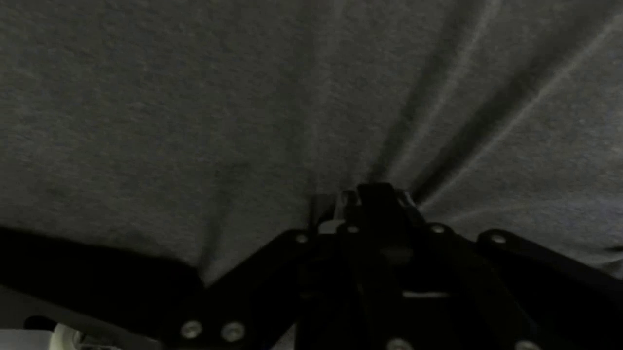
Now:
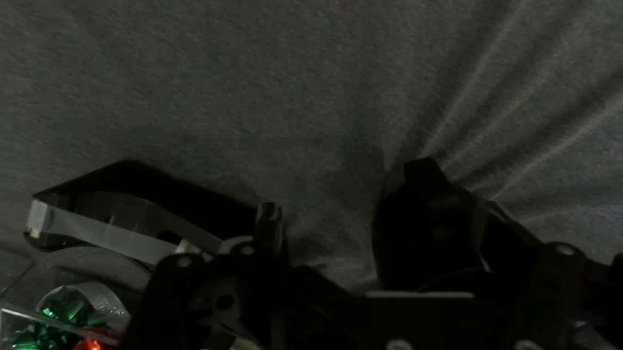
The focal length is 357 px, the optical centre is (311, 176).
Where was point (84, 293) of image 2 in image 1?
out of view
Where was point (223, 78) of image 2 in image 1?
[79, 117]
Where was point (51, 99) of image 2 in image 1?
out of view
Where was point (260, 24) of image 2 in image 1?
[109, 46]
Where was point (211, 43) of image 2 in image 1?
[51, 77]
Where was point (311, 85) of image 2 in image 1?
[192, 113]
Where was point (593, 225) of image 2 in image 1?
[537, 223]
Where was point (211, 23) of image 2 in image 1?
[44, 51]
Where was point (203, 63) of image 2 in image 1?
[47, 102]
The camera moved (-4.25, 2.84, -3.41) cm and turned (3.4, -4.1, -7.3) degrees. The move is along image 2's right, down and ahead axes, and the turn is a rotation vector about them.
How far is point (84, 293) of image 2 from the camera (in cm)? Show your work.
Same point in image 1: out of view, so can't triangulate
Estimated depth: about 26.5 cm
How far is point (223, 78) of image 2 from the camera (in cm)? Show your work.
Same point in image 1: (79, 117)
Lens distortion: small
Without the rotation = (79, 117) rotated by (-3.4, 4.1, 7.3) degrees = (123, 115)
Shift in x = 123 - 223 = -100 px
Pixels from centre = 123 - 311 = -188 px
Depth = (focal length * move right - pixels from centre * move ahead) / shift = (357 * (-4.25) - (-188) * (-3.41)) / (-100) = (-1517.25 - 641.08) / (-100) = -2158.33 / (-100) = 21.6 cm
